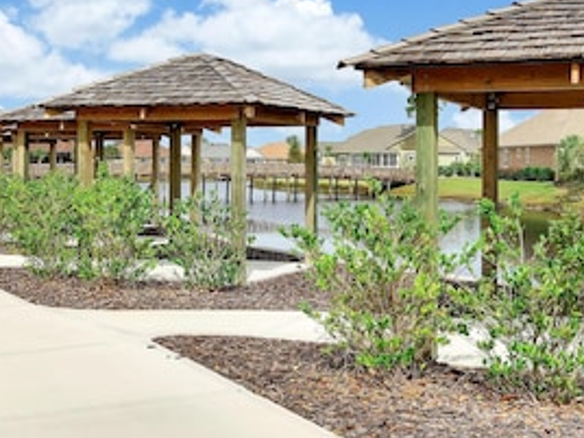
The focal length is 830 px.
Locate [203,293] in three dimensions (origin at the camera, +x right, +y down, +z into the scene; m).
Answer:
(-1.23, 1.03, 11.69)

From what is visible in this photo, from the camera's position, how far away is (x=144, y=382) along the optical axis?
6807 mm

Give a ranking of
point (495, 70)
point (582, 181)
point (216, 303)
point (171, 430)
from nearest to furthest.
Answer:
point (171, 430)
point (495, 70)
point (216, 303)
point (582, 181)

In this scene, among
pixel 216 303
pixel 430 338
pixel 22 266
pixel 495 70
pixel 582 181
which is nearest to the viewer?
pixel 430 338

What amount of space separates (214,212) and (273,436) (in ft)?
23.7

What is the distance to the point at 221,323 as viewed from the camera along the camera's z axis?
374 inches

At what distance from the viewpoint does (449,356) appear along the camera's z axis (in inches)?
317

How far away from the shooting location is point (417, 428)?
5.82 metres

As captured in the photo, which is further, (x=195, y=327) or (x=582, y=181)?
(x=582, y=181)

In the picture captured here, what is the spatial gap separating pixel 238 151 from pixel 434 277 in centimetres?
667

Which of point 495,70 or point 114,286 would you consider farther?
point 114,286

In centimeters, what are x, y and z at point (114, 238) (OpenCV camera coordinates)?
(-251, 27, 1187)

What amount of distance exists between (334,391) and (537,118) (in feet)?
225

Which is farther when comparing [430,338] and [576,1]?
[576,1]

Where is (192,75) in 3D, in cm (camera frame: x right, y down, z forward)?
(-171, -250, 1429)

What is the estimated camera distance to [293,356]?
7.83m

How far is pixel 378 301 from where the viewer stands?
23.0 ft

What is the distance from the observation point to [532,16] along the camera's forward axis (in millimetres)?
8935

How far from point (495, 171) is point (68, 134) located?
17148 millimetres

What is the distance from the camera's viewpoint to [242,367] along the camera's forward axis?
24.4 feet

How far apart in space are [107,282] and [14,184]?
16.3 ft

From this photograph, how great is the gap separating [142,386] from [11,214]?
945 cm

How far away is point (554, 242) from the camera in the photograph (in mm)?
6617
